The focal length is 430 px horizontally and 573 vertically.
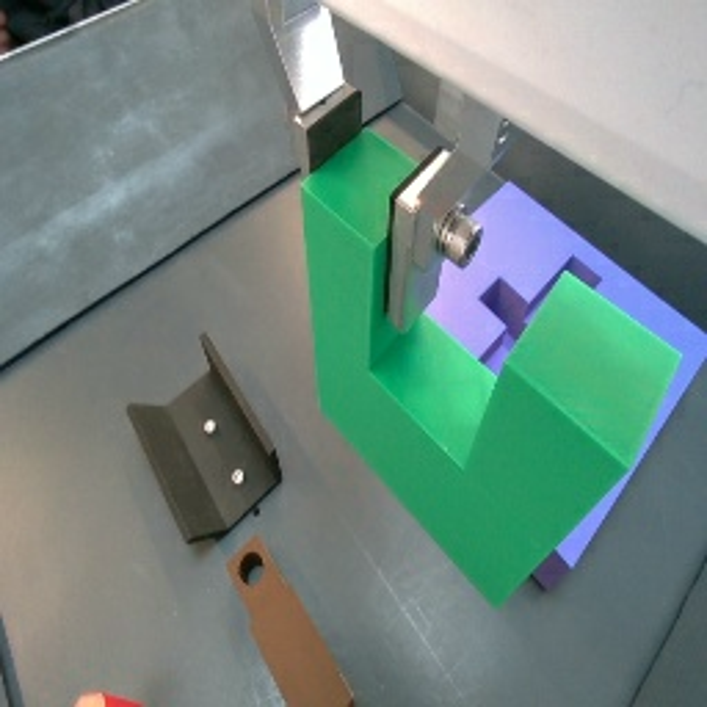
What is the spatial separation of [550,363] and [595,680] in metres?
0.312

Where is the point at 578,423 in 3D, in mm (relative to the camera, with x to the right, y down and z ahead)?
(52, 12, 96)

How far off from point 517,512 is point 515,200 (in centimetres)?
40.5

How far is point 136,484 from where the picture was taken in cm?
39.4

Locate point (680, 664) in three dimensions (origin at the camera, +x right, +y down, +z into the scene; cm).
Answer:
(23.9, 16.7, 30.6)

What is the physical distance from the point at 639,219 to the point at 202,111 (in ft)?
1.695

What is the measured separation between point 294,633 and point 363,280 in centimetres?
18.1

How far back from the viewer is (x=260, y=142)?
0.564 meters

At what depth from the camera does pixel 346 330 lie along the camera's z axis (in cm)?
15.3

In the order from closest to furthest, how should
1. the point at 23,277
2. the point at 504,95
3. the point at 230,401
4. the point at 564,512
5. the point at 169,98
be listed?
the point at 504,95 → the point at 564,512 → the point at 230,401 → the point at 23,277 → the point at 169,98

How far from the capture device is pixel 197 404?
1.385 feet

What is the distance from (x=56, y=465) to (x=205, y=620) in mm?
191

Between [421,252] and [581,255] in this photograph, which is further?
[581,255]

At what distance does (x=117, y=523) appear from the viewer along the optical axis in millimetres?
378

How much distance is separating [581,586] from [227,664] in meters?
0.284

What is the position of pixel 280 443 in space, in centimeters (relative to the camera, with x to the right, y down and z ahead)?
(-6.2, 6.4, 40.9)

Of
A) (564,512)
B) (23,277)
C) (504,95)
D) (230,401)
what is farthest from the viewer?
(23,277)

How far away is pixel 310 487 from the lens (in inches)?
15.32

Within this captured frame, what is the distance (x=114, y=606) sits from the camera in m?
0.347

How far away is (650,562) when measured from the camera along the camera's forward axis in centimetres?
35.3

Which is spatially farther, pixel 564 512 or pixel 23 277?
pixel 23 277

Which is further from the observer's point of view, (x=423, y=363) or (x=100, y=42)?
(x=100, y=42)

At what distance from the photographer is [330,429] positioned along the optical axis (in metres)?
0.414
